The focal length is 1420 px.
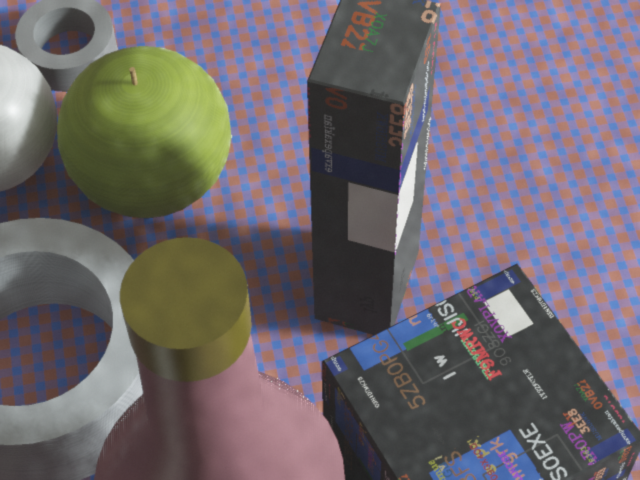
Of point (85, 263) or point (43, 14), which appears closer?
point (85, 263)

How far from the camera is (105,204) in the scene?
2.193 ft

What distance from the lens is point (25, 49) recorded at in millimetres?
735

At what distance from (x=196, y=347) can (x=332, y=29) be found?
0.23 meters

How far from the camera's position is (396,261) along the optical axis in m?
0.61

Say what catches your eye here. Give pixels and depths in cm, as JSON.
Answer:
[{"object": "box", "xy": [369, 156], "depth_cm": 54.4}]

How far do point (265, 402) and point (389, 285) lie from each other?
0.24 meters

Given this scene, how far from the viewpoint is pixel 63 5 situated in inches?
29.53

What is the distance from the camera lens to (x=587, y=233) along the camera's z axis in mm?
694

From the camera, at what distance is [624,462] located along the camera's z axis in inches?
17.61

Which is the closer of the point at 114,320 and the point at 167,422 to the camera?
the point at 167,422

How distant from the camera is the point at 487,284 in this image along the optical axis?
1.530ft

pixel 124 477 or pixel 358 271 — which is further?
pixel 358 271

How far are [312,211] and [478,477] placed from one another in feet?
0.61

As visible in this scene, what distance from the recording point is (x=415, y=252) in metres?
0.68

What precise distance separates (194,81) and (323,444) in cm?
27.9

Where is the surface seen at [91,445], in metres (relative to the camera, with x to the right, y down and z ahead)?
(-0.098, 0.088, 0.609)

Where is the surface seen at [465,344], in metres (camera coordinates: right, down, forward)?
(0.046, 0.033, 0.455)
